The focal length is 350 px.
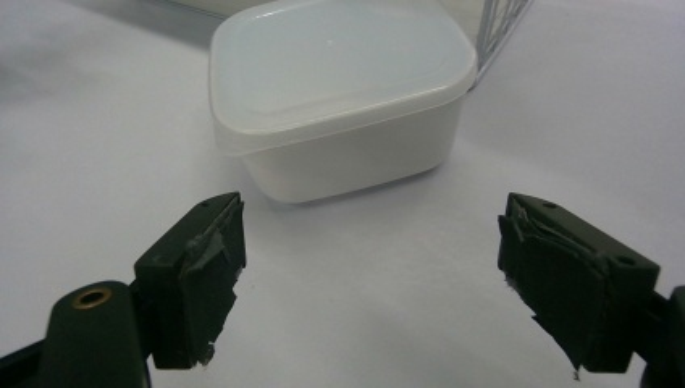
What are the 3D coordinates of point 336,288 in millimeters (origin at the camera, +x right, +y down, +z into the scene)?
(-2, 45, 168)

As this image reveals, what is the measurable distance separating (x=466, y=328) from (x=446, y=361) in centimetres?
1.6

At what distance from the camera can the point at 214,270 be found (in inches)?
3.01

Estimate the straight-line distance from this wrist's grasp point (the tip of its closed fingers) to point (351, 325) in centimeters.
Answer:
6.8

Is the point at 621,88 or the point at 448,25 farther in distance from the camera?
the point at 621,88

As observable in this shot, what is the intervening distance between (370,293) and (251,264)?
0.207 ft

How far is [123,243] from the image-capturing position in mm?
199

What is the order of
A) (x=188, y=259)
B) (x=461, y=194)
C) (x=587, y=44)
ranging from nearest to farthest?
(x=188, y=259)
(x=461, y=194)
(x=587, y=44)

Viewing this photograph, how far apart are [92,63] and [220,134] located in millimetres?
258

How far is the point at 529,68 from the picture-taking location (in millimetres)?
239

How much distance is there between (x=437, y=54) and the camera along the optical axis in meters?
0.156

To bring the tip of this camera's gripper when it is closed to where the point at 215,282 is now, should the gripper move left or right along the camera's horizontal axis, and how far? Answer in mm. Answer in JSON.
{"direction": "left", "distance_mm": 37}

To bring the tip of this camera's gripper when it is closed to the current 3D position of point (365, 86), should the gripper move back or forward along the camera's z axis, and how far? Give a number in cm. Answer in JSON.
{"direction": "forward", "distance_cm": 3.7}

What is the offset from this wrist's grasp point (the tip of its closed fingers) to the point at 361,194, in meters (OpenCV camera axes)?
(0.002, -0.008, 0.085)

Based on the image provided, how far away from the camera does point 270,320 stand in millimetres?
163

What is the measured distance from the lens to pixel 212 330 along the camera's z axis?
7.5 centimetres

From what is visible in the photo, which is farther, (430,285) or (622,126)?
(622,126)

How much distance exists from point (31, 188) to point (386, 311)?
24.8 cm

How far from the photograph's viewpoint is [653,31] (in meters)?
0.246

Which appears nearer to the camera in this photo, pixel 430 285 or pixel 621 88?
pixel 430 285

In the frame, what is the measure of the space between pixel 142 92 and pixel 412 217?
0.241m

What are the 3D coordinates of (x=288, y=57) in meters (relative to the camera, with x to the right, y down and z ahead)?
(-0.025, -0.066, 0.168)

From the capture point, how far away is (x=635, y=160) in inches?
7.39

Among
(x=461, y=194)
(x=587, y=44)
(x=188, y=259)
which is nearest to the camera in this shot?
(x=188, y=259)

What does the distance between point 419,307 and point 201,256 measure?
11.4 cm

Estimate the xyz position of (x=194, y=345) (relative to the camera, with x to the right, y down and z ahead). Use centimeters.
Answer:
(-2.9, 2.9, 6.8)

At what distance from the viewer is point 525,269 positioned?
0.084m
